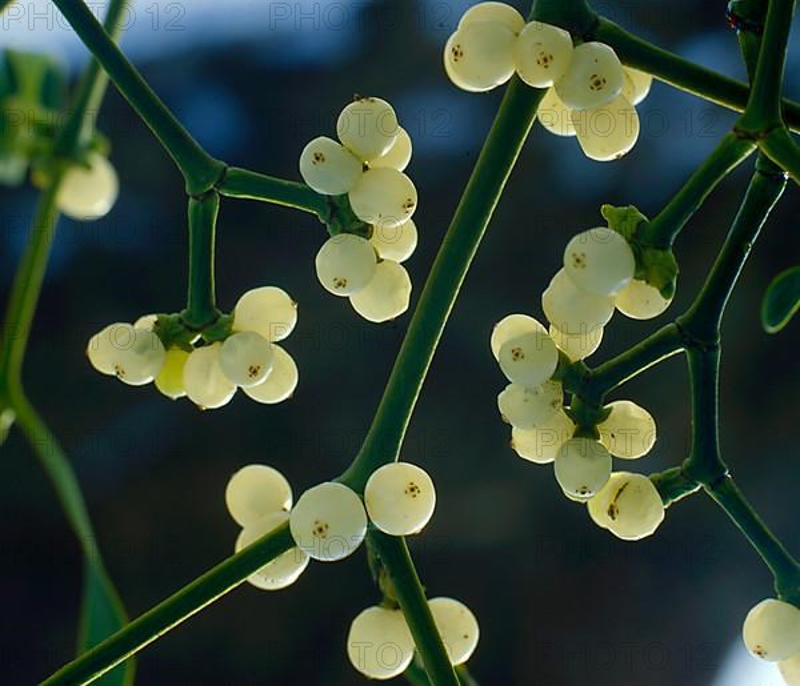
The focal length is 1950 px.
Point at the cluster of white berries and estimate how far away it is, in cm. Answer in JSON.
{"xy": [544, 393], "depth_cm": 21.7}
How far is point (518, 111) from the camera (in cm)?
21.5
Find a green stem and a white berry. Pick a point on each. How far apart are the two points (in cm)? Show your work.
Green stem: pixel (446, 281), depth ≈ 21.3 cm
White berry: pixel (328, 522), depth ≈ 21.0 cm
Offset across the image ≈ 2.9 cm
Depth offset = 21.3 - 21.0 = 0.3 cm
Straight-line distance = sqrt(offset across the image^2 + depth offset^2) = sqrt(2.9^2 + 0.3^2) = 2.9 cm
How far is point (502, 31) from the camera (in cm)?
22.1
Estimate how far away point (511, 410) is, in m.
0.217
